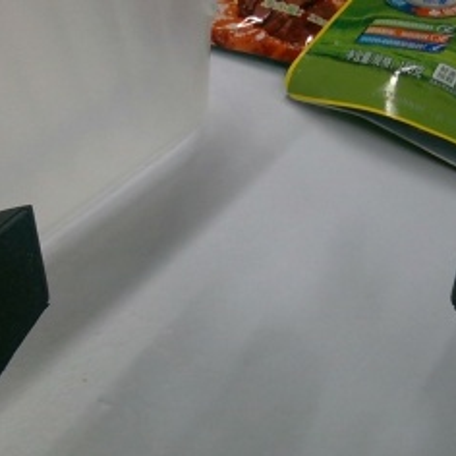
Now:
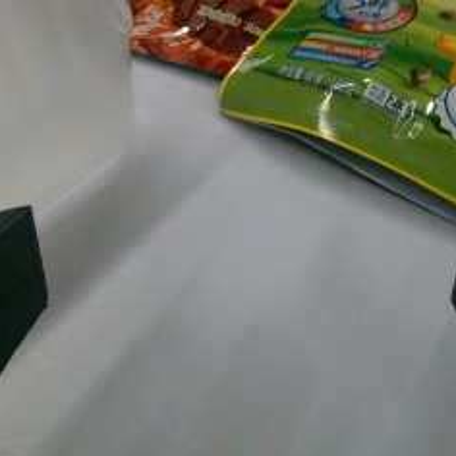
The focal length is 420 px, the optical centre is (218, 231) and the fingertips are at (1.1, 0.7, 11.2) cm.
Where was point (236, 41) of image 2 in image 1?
[299, 31]
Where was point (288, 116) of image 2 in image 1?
[355, 98]
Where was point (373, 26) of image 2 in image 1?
[440, 11]
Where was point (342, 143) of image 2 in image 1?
[411, 123]
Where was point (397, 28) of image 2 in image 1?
out of view
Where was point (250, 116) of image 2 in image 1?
[316, 100]
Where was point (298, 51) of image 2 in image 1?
[365, 37]
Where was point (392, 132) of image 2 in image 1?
out of view
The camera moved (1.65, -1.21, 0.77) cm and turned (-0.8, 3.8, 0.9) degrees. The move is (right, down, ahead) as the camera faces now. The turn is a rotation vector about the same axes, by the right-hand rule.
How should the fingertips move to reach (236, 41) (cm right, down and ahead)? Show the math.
Match in image 1: (299, 31)
Lens distortion: small
Without the rotation = (299, 31) rotated by (0.8, -3.8, -0.9) degrees = (268, 25)
Parallax in x = 268 - 236 = 32 px
Pixels from centre = 268 - 218 = 50 px
Depth = (focal length * move right - pixels from centre * move ahead) / parallax = (420 * 1.65 - 50 * 0.77) / 32 = (693 - 38.5) / 32 = 654.5 / 32 = 20.5 cm
Right of the camera = (x - centre x) * depth / focal length = (236 - 218) * 20.5 / 420 = 0.9 cm
Down from the camera = (y - centre y) * depth / focal length = (41 - 231) * 20.5 / 420 = -9.3 cm
From the fingertips = (right, down, depth) - fingertips = (0.9, -9.3, 20.5) - (1.1, 0.7, 11.2) = (-0.2, -10.0, 9.3) cm
Between the fingers? no
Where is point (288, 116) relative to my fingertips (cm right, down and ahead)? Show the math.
Match in image 1: (355, 98)
Lens distortion: small
Without the rotation = (355, 98) rotated by (0.8, -3.8, -0.9) degrees = (323, 92)
Parallax in x = 323 - 288 = 35 px
Pixels from centre = 323 - 218 = 105 px
Depth = (focal length * move right - pixels from centre * move ahead) / parallax = (420 * 1.65 - 105 * 0.77) / 35 = (693 - 80.85) / 35 = 612.15 / 35 = 17.5 cm
Right of the camera = (x - centre x) * depth / focal length = (288 - 218) * 17.5 / 420 = 2.9 cm
Down from the camera = (y - centre y) * depth / focal length = (116 - 231) * 17.5 / 420 = -4.8 cm
From the fingertips = (right, down, depth) - fingertips = (2.9, -4.8, 17.5) - (1.1, 0.7, 11.2) = (1.8, -5.5, 6.3) cm
Between the fingers? no
